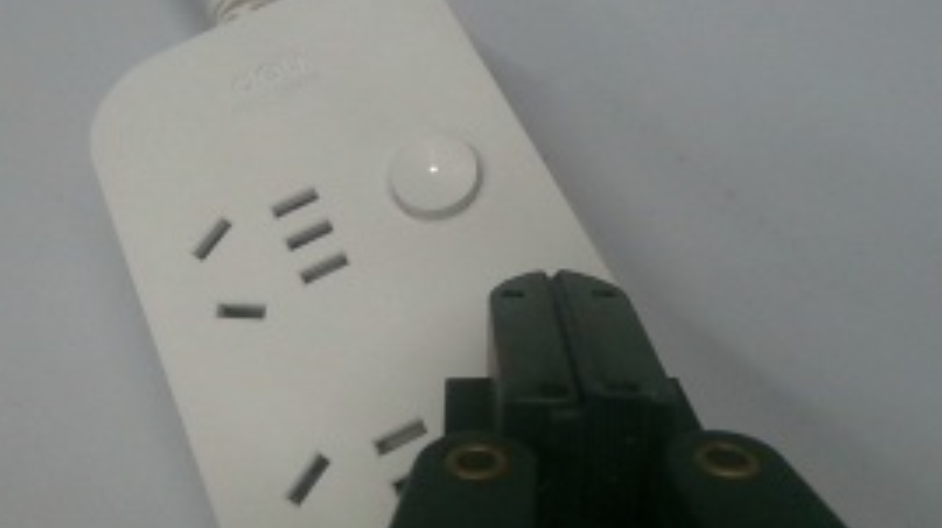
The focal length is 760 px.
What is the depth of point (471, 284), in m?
0.115
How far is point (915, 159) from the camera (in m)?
0.151
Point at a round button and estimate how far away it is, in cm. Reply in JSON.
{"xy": [432, 176], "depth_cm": 12.0}
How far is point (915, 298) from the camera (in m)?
0.141
